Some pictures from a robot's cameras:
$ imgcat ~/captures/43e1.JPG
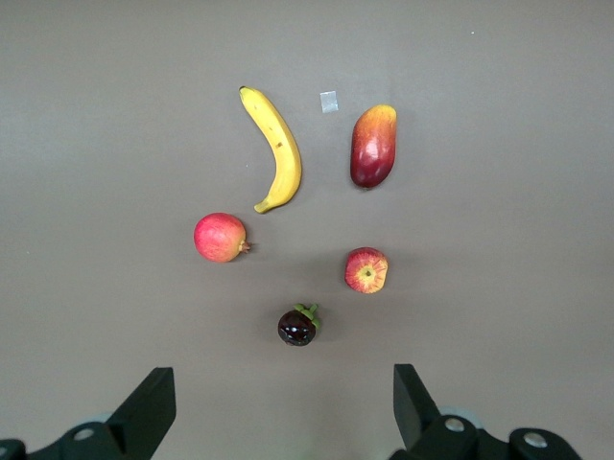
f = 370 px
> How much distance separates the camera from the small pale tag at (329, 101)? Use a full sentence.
The camera is 56.5 cm from the small pale tag at (329, 101).
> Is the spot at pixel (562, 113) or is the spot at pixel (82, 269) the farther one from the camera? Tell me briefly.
The spot at pixel (82, 269) is further.
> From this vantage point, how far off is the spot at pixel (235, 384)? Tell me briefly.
That's 66.5 cm.
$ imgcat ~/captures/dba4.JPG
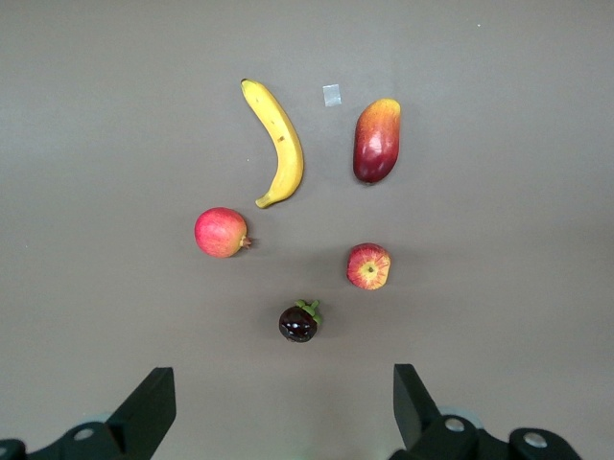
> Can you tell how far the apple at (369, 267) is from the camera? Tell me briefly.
The depth is 54.0 cm.
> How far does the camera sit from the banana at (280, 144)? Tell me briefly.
The camera is 54.4 cm from the banana at (280, 144).
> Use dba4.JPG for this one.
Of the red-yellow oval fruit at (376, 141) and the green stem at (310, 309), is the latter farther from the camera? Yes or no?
yes
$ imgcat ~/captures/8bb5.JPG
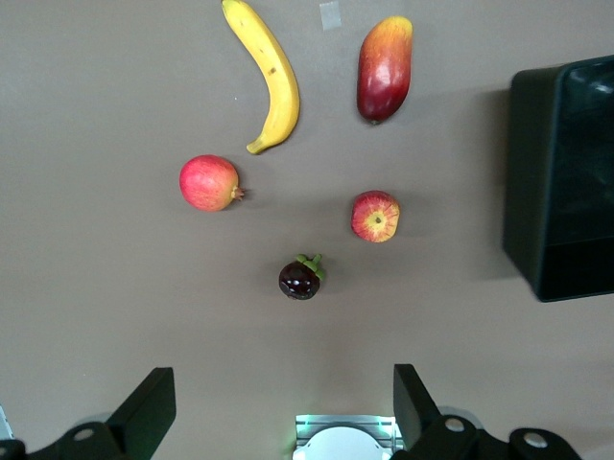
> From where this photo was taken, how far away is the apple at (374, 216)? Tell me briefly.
I'd estimate 48.4 cm.
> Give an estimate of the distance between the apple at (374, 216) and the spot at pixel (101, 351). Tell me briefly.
Estimated: 54.9 cm.
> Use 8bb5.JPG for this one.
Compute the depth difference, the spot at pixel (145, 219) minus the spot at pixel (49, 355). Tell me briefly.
Just about -10.2 cm.
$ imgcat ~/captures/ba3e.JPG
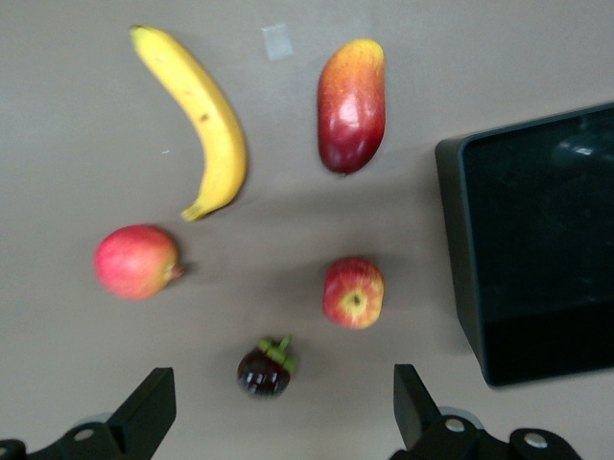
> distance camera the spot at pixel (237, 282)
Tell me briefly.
About 43.5 cm.
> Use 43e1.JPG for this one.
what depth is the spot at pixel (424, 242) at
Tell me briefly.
I'd estimate 59.1 cm.
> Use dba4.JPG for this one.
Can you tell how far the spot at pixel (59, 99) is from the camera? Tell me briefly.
It's roughly 59.0 cm from the lens.
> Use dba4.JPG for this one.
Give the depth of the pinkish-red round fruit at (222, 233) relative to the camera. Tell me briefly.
It's 54.3 cm away.
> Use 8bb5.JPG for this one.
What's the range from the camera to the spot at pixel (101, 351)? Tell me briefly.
Somewhere near 66.6 cm.
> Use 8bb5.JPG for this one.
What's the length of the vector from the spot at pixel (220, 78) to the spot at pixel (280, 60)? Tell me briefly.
Best guess: 9.5 cm.
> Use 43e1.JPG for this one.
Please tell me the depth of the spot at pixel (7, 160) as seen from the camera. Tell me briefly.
That's 62.3 cm.
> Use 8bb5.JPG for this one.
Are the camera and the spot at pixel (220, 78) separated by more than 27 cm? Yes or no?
yes
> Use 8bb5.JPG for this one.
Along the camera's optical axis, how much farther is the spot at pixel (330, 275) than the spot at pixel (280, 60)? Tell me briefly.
Around 12.5 cm, I think.
